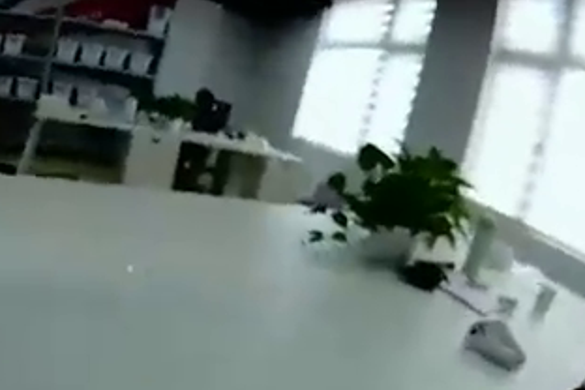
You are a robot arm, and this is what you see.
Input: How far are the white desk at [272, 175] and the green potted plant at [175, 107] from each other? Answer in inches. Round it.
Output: 47
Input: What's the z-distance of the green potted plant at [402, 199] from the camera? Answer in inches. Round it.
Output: 41
